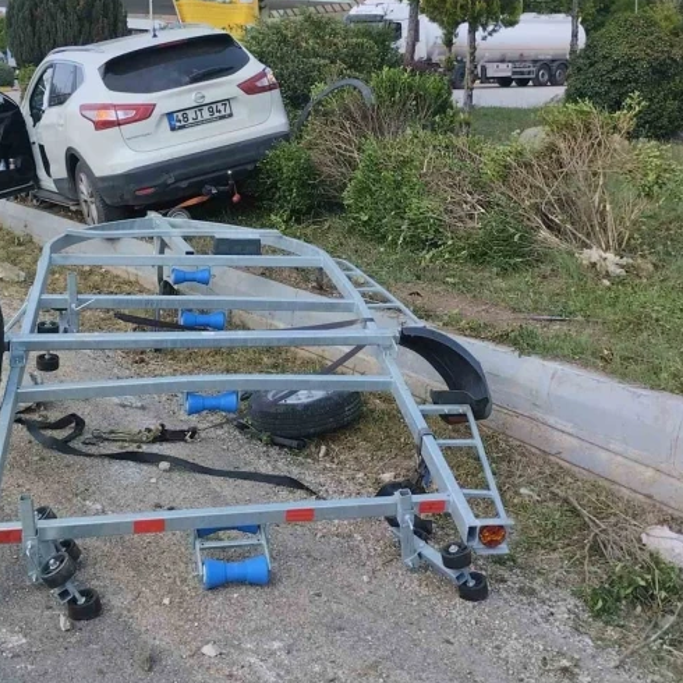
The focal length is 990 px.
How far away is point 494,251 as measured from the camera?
702cm

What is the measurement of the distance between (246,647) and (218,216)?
6.61 metres

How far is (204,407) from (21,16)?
1472 cm

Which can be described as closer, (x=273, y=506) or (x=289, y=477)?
(x=273, y=506)

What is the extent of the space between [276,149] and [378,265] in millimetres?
1996

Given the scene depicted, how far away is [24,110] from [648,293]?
6.71 m

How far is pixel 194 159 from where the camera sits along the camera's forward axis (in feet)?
27.5

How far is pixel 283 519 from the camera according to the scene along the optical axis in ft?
11.1

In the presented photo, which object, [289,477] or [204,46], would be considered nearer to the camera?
[289,477]

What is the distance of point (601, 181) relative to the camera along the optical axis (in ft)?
21.8

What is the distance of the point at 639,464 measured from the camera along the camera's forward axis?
428cm

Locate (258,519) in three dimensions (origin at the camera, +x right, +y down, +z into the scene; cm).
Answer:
(-28, 60, 334)

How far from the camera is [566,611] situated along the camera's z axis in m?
3.57

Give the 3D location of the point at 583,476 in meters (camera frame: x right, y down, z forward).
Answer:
(1.07, 0.60, 4.47)

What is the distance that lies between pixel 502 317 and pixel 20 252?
17.9 feet

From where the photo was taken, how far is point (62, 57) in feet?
30.5

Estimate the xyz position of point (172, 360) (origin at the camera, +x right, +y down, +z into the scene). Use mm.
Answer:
(-1063, 118, 6171)

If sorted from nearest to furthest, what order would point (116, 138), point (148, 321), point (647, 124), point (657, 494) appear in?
1. point (657, 494)
2. point (148, 321)
3. point (116, 138)
4. point (647, 124)

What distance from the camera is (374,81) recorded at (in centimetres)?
898

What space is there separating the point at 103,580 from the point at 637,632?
1.89 meters

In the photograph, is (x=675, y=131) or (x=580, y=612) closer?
(x=580, y=612)

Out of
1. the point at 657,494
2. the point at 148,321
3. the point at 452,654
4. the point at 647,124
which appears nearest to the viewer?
the point at 452,654

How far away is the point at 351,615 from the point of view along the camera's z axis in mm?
3497
